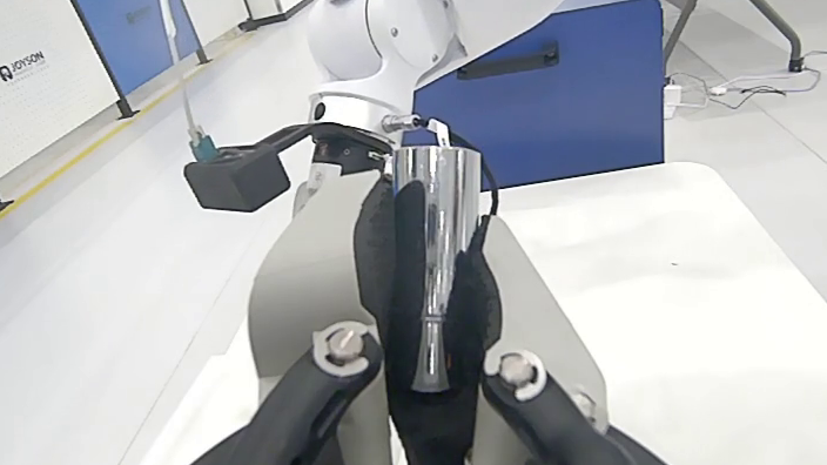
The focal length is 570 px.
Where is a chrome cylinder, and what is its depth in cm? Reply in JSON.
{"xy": [446, 173], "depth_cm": 12.2}
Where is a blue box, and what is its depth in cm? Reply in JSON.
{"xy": [566, 100], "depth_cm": 78.0}
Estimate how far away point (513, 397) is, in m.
0.086
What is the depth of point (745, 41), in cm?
292.4
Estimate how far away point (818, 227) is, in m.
1.559
